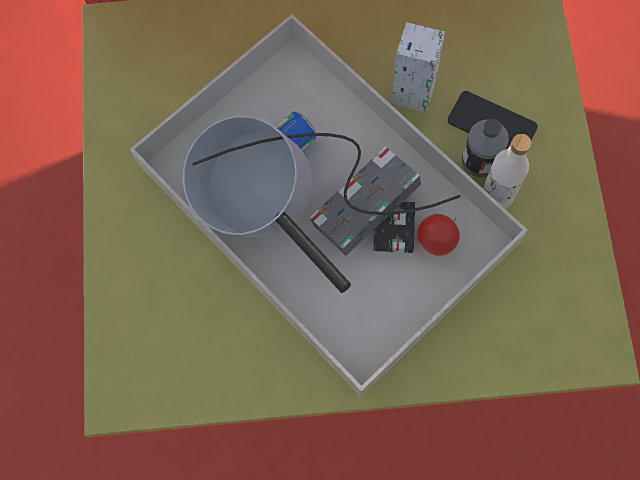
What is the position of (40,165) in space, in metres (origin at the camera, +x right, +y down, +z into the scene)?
(-0.775, -0.206, 2.391)

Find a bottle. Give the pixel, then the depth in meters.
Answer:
(484, 146), 1.495 meters

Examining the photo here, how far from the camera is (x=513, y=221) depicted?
1.493 meters

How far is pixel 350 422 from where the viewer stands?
2149 millimetres

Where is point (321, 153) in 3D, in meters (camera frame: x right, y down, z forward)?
(0.003, -0.163, 1.621)

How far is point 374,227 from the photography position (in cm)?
153.8

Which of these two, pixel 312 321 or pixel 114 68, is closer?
pixel 312 321

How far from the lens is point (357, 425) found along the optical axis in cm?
214.6

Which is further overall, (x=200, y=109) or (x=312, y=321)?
(x=200, y=109)

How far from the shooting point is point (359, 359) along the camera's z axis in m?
1.499

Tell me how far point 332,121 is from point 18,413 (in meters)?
1.163

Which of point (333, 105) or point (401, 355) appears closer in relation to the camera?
point (401, 355)

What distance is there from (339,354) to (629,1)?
1581mm

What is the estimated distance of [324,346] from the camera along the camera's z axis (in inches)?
59.38

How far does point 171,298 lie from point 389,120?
51.8 centimetres

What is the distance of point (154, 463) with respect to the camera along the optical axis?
84.00 inches

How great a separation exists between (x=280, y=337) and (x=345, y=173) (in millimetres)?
330

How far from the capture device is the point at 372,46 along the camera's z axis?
1.691m
